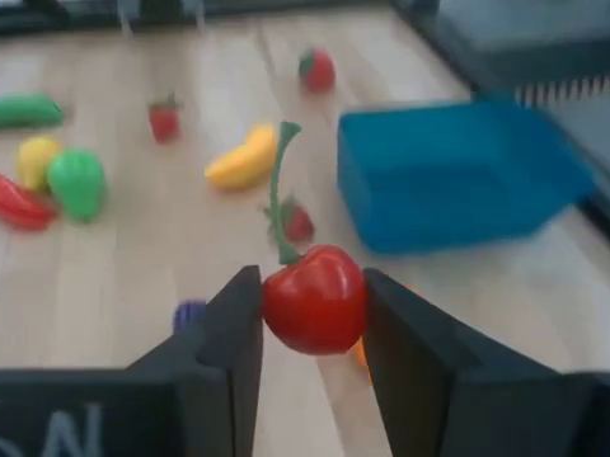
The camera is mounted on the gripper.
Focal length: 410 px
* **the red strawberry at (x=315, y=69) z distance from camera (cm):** 49.0
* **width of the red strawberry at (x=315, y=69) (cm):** 4.3
